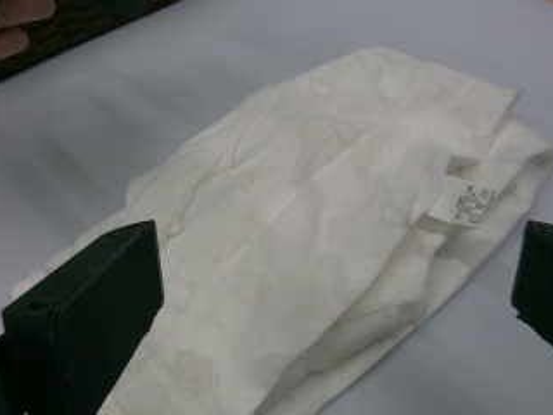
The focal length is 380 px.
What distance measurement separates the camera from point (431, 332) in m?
0.148

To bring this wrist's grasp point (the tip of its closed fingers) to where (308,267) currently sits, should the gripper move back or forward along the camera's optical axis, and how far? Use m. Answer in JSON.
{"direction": "forward", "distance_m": 0.040}

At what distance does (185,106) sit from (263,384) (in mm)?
216

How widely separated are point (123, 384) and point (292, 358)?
0.213ft

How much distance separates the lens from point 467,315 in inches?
5.89

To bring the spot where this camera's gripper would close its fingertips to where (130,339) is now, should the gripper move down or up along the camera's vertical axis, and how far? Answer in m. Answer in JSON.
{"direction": "down", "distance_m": 0.021}

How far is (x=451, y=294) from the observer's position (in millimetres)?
155

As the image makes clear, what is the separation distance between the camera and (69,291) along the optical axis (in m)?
0.064

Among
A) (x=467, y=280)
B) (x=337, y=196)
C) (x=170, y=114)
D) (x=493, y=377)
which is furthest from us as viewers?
(x=170, y=114)

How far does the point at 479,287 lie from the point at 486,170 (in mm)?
61

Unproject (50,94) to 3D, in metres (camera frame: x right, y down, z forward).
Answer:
(-0.190, -0.096, 0.329)

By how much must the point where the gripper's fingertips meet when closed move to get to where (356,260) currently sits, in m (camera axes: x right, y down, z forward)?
(0.016, 0.015, 0.038)

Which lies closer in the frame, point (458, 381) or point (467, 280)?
point (458, 381)

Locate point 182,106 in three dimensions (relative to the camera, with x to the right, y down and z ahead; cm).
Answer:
(-7.0, -7.5, 28.5)

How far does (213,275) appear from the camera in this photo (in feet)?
0.532

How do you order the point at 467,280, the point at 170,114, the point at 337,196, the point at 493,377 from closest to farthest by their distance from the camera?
the point at 493,377 < the point at 467,280 < the point at 337,196 < the point at 170,114

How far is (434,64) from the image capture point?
22.2 centimetres

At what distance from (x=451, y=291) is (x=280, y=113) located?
0.128m

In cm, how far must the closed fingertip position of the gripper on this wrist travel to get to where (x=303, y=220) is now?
5.9

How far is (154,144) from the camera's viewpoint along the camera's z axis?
0.851 ft

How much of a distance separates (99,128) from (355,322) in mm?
235

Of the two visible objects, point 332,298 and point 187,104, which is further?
point 187,104

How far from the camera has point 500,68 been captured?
0.254 meters

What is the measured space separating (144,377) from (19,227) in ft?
0.467

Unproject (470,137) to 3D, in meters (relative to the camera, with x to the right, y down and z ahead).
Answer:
(0.105, -0.038, 0.195)

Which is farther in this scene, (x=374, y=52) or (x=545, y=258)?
(x=374, y=52)

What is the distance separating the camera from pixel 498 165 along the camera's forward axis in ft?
0.584
